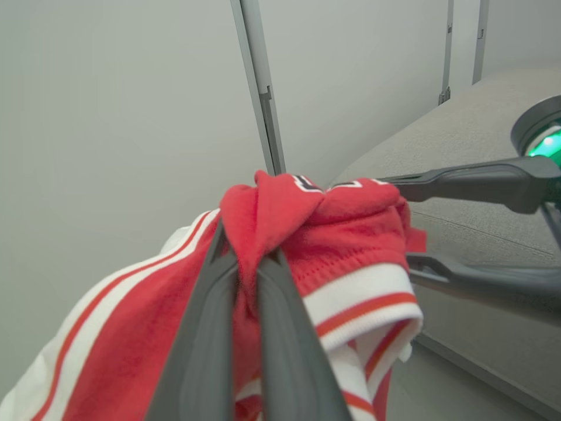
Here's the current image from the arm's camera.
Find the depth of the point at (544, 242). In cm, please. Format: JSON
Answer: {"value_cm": 35.3}
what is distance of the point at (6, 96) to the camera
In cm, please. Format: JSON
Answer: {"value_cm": 37.2}
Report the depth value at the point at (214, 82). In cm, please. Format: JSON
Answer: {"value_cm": 61.0}
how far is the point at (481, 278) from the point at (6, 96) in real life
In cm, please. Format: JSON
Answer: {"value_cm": 58.0}
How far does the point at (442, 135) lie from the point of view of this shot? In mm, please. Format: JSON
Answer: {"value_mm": 593}
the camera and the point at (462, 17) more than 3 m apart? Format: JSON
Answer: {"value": false}
